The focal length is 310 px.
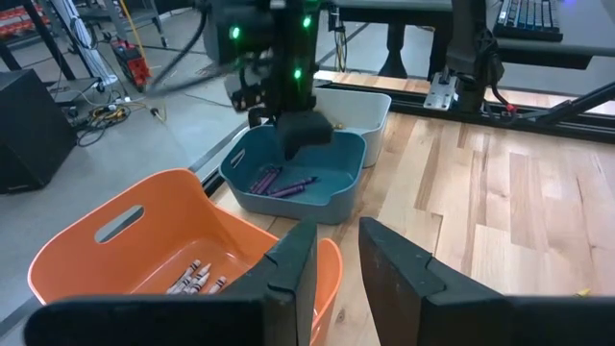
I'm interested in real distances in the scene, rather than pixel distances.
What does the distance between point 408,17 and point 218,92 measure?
2.280 meters

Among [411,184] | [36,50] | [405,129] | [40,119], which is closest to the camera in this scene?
[411,184]

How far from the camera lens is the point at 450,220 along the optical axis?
0.445 metres

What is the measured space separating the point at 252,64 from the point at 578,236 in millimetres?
469

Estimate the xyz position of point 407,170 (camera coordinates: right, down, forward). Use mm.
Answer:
(169, -9, 537)

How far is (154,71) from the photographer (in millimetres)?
3317

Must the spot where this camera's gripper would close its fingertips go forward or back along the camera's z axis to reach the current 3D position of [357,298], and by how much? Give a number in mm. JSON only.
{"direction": "forward", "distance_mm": 256}

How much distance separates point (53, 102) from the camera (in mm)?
2155

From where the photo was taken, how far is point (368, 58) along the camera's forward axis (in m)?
3.100

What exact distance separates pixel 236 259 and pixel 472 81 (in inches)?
20.95

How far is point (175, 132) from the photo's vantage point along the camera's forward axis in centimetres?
238.5

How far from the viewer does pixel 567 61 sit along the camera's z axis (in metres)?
0.755

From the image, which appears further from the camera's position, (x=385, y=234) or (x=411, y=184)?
(x=411, y=184)

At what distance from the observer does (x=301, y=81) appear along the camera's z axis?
37.0cm

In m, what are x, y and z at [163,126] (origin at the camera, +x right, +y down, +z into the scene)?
(-1.164, -0.393, 2.465)

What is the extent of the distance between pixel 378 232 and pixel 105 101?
3.407m

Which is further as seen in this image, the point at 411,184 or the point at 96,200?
the point at 96,200

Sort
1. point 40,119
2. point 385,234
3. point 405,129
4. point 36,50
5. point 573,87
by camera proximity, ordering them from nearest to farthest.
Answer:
point 385,234 → point 405,129 → point 40,119 → point 573,87 → point 36,50

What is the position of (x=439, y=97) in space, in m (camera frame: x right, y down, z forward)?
(0.282, -0.170, 0.675)

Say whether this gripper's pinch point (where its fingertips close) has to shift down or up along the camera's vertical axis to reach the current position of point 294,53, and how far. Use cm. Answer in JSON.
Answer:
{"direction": "up", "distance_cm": 15.8}

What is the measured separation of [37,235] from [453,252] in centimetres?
209.0

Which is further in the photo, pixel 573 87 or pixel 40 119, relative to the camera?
pixel 573 87

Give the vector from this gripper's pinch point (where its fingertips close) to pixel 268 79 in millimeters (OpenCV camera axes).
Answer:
(-59, -132, 253)

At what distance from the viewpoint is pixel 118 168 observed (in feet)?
6.823

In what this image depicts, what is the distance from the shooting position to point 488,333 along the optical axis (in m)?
0.040

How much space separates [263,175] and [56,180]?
2.187m

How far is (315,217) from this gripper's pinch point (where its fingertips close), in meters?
0.336
